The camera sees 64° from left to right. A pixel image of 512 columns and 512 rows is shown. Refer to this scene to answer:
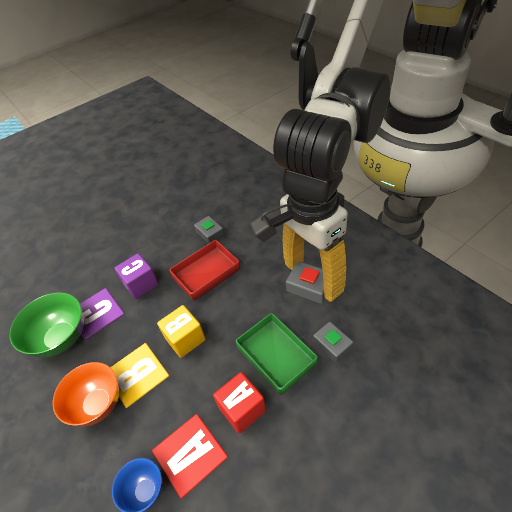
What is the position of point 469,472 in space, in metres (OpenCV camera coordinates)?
(0.348, 0.353, 0.663)

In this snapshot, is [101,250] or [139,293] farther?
[101,250]

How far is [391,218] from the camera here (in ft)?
4.013

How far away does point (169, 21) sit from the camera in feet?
14.079

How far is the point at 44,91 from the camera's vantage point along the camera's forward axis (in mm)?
3510

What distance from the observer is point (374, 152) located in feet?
3.245

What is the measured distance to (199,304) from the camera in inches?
36.64

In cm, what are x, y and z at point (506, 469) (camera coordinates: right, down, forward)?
(40.7, 34.7, 66.1)

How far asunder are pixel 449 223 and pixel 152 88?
61.41 inches

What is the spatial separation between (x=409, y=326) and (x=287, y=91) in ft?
8.732

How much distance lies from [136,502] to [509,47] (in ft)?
10.373

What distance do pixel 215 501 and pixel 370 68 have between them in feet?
10.852

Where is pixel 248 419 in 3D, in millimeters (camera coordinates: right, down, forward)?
(-13, 289, 719)

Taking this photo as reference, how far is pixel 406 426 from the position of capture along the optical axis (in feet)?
2.355

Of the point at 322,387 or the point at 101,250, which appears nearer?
the point at 322,387

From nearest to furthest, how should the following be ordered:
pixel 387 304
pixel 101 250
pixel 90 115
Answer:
pixel 387 304 < pixel 101 250 < pixel 90 115

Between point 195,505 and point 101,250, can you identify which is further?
point 101,250

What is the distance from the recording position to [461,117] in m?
0.918

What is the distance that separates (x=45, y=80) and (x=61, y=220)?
318.2 cm

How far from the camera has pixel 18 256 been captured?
1090 millimetres

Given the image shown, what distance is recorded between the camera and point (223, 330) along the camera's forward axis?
2.888 feet

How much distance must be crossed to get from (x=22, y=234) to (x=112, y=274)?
34.3cm

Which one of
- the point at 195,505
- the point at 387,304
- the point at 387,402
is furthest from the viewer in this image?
the point at 387,304
